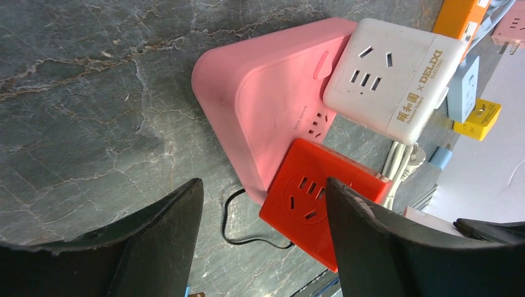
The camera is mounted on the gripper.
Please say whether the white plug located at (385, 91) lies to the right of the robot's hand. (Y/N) Y
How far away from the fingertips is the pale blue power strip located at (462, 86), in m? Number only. 0.412
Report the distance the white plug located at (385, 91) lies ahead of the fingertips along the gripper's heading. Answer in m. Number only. 0.035
